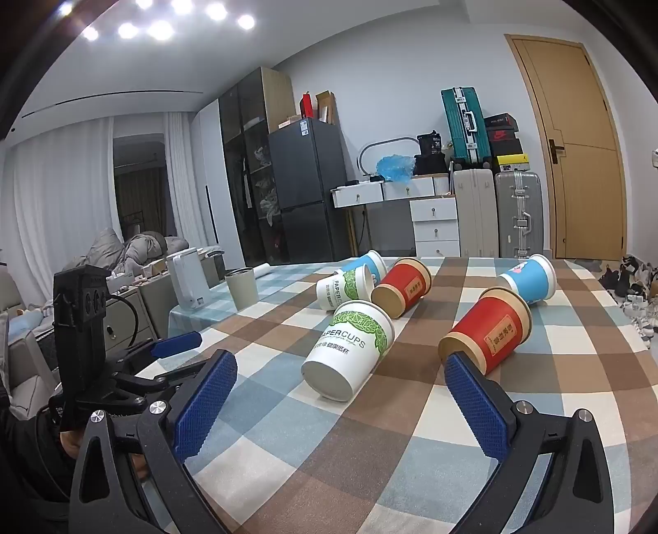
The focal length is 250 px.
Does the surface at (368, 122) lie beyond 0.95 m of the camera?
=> Yes
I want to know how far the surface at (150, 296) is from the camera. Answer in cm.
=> Around 90.1 cm.
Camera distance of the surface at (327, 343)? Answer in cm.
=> Its depth is about 21.2 cm.
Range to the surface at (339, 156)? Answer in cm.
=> That's 237.4 cm.
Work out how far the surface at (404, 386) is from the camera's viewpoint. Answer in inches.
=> About 8.4 in.
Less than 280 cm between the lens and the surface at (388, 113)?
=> Yes
